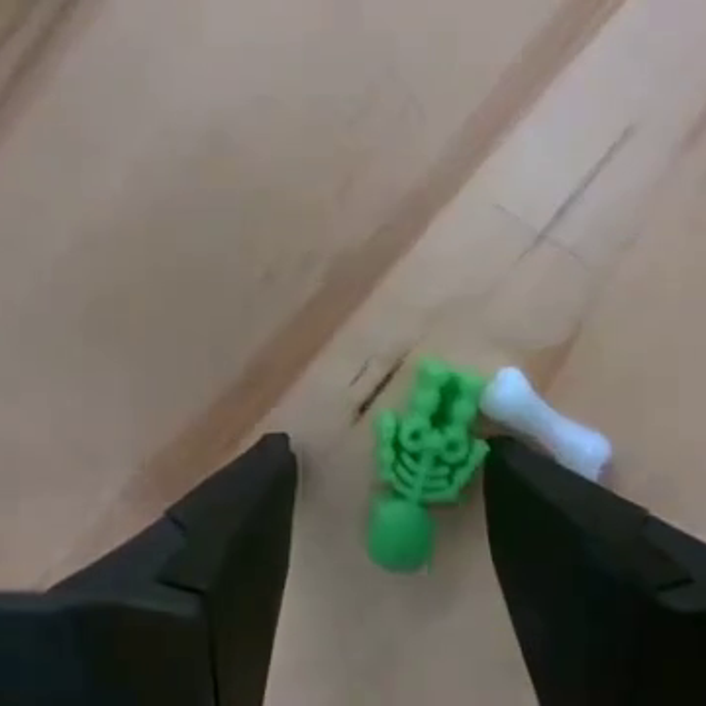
What depth would a depth sensor at the camera report for the white bone trinket at <550, 422>? [m] Answer in a sentence. -> The camera's distance to the white bone trinket at <550, 422> comes out to 0.109 m.
Tell me the gap between the fingertips and the bright green skeleton trinket at <420, 467>. [m] Answer in a sentence. -> Distance from the claw tips to the bright green skeleton trinket at <420, 467> is estimated at 0.007 m.
Say the move that gets the fingers lined up with the white bone trinket at <550, 422>. [m] Answer in a sentence. -> The end effector points straight at the white bone trinket at <550, 422> after shifting 0.026 m to the right and 0.008 m up.
